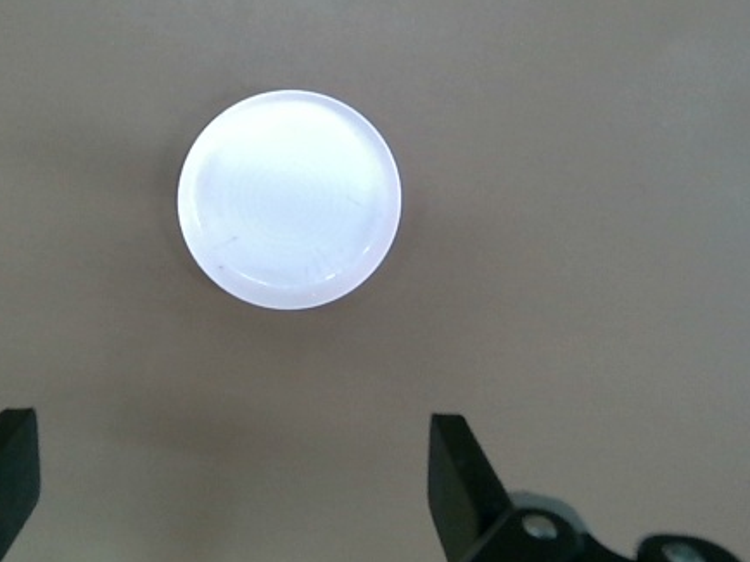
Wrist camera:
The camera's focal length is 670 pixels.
the small white plate distance to camera	56.8 cm
the small white plate real width	18.7 cm
